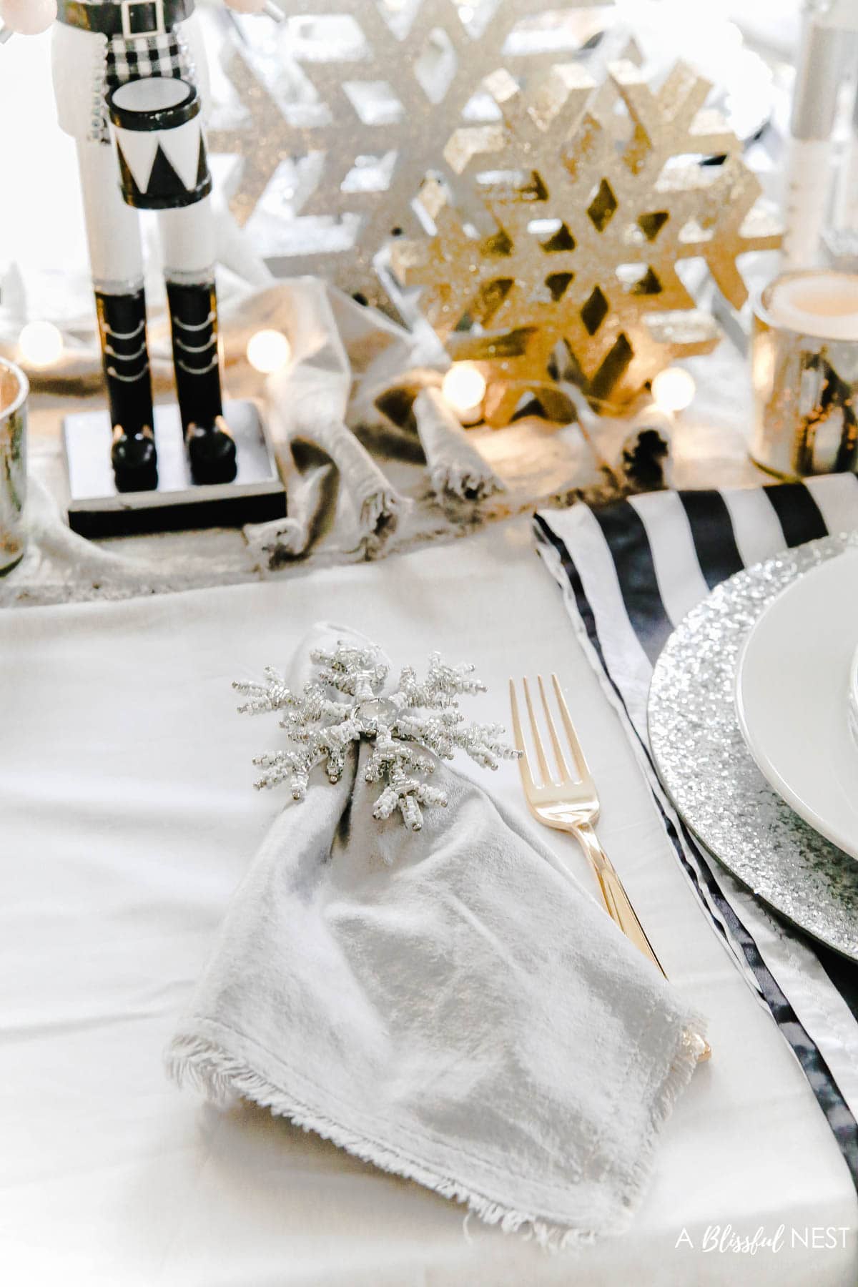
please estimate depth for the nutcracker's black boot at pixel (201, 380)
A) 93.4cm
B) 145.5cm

A) 93.4cm

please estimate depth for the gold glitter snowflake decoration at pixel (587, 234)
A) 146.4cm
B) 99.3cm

B) 99.3cm

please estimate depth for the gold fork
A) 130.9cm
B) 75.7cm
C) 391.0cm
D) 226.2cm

B) 75.7cm

